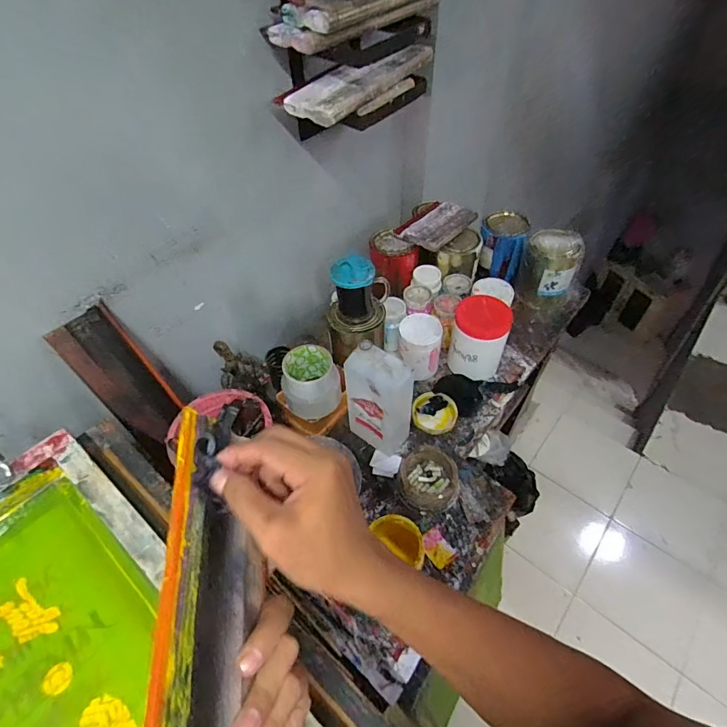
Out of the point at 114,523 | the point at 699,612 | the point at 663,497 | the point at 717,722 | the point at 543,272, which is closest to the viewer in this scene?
the point at 114,523

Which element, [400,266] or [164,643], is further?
[400,266]

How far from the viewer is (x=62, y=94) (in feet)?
1.932

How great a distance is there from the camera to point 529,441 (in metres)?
1.663

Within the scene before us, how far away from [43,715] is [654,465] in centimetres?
175.8

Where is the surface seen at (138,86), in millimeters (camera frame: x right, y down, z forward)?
(-327, -403, 624)

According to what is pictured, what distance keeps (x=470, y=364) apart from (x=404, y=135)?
56.4 centimetres

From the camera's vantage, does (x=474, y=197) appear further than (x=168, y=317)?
Yes

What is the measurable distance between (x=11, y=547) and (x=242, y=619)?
421mm

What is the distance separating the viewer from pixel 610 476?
156.6 cm

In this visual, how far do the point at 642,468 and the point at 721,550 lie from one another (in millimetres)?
307

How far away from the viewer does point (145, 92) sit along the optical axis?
631mm

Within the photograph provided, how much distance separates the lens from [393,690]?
54.6cm

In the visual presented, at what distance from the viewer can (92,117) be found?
24.25 inches

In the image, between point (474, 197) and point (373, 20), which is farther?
point (474, 197)

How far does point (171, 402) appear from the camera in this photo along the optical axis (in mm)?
740

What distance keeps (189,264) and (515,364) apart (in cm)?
66.7

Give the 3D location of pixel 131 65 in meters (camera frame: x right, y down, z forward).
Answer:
(-0.330, -0.424, 0.611)

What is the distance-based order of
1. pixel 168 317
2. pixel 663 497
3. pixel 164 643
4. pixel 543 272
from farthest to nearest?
pixel 663 497, pixel 543 272, pixel 168 317, pixel 164 643

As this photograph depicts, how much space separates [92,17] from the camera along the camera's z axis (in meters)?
0.569

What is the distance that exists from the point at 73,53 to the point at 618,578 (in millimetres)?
1857

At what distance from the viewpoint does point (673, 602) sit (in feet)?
4.370

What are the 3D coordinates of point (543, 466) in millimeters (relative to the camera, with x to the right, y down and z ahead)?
(677, 387, 1619)
